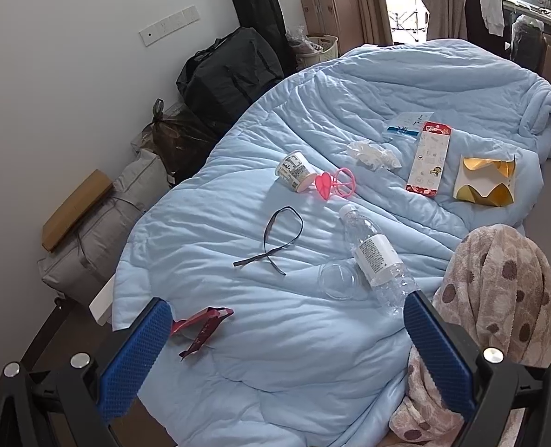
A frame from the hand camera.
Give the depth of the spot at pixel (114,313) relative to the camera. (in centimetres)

Around 51.5 centimetres.

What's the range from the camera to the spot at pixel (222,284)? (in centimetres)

It's about 45.0 centimetres away.

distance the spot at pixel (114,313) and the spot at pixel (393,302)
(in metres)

The distance is about 0.536 metres.

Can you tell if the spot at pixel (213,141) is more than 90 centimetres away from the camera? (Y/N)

Y

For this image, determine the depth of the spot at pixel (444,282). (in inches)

It's 14.5 inches away.

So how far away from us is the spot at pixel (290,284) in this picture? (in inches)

Somewhere near 17.2 inches.

